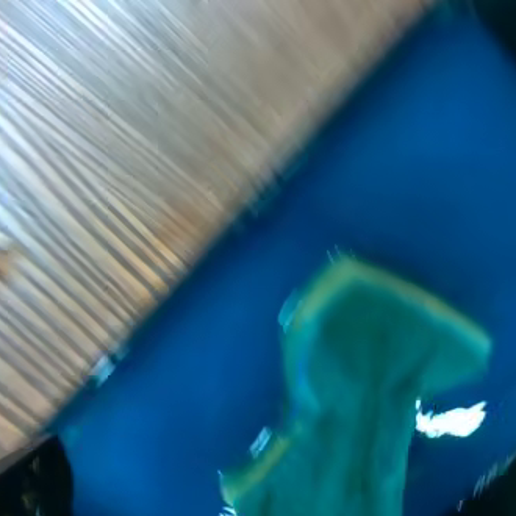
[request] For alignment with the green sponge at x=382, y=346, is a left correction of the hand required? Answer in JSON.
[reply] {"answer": false}
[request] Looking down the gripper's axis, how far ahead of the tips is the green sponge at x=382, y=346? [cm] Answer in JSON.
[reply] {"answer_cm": 7.9}
